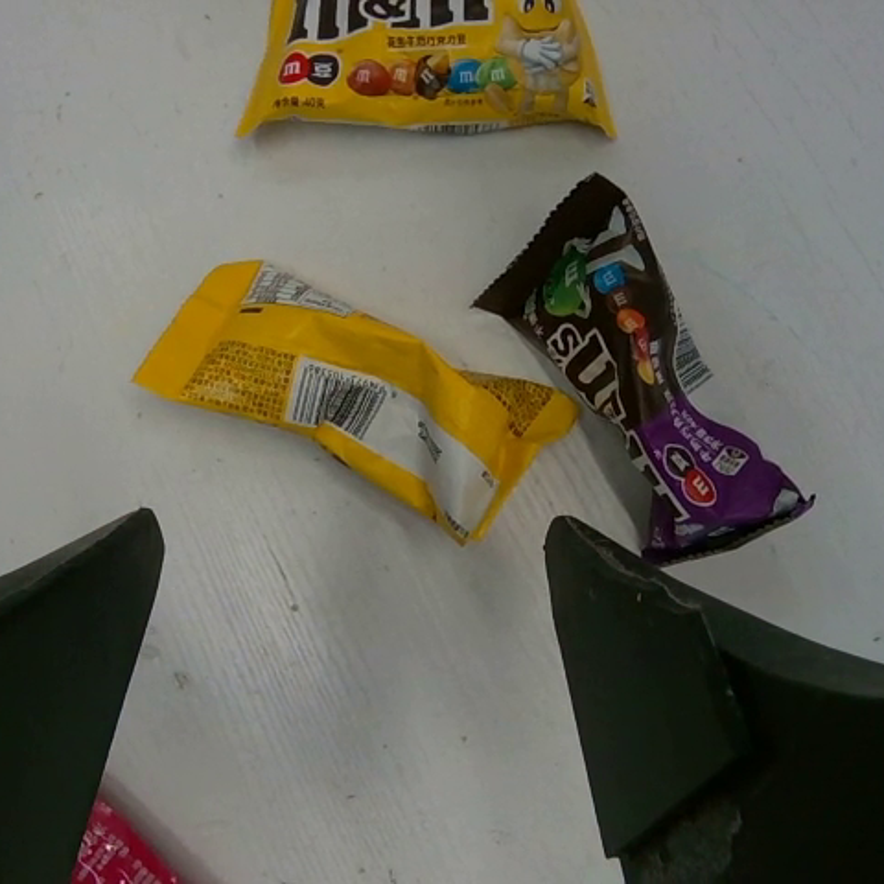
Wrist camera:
Is the yellow packet at x=260, y=348 right of the gripper or left of it?
The answer is left.
Forward gap along the tool axis between gripper tips and the dark packet at x=584, y=293 (cm)? Roughly is fine.
Still 9 cm.
How much does the wrist need to advance for the fingertips to be even with the yellow packet at x=260, y=348 (cm)? Roughly is fine.
About 9 cm.
Tell me whether the pink-red snack packet at x=113, y=855 is left or right of the end effector.
Left.
Please say whether the dark packet at x=584, y=293 lies to the right of the robot's hand. Yes or no?
yes
